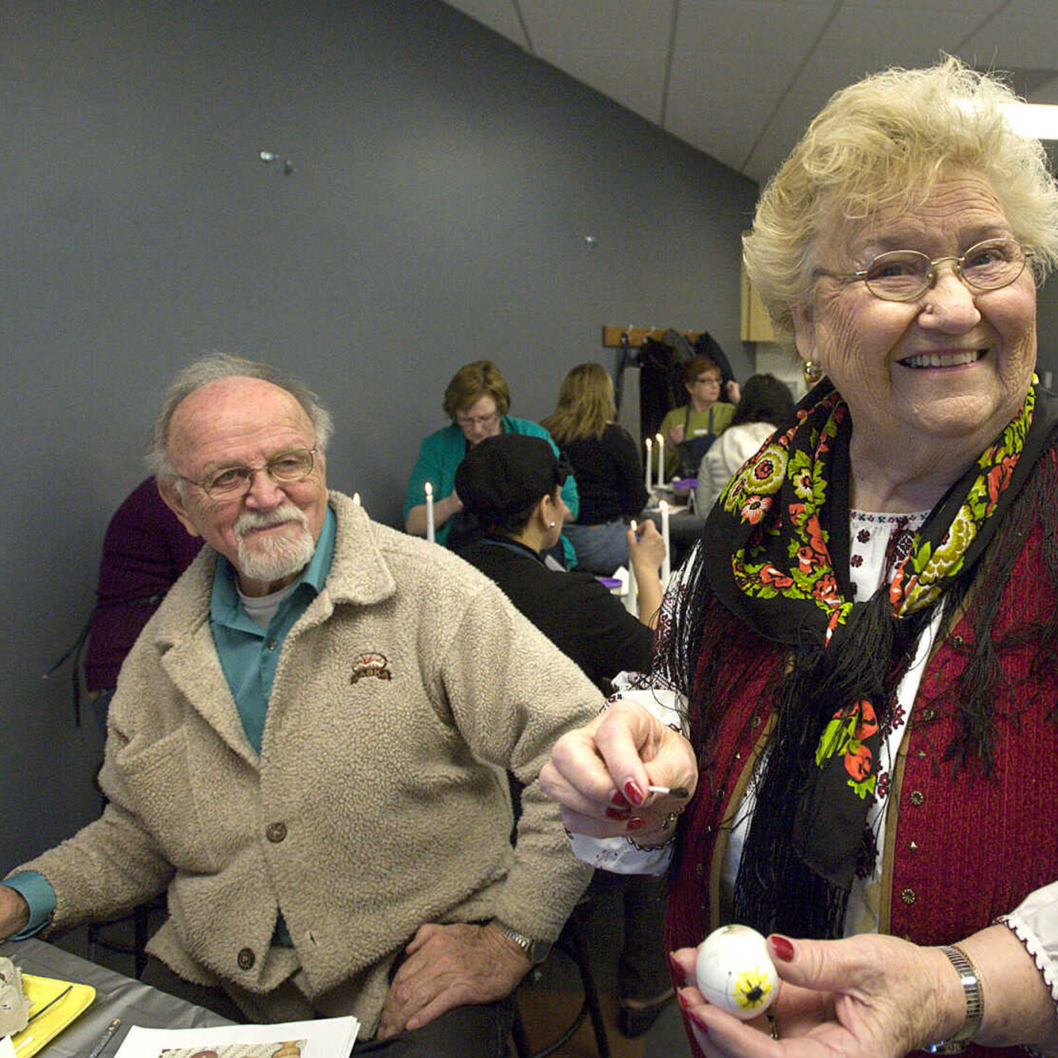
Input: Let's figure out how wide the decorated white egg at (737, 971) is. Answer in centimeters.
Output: 4.3cm.
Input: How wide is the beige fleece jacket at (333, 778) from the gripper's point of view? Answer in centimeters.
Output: 56.0cm.
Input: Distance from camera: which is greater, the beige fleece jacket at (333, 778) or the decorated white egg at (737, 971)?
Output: The beige fleece jacket.
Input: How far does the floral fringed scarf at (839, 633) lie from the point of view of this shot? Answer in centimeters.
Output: 67.3cm.
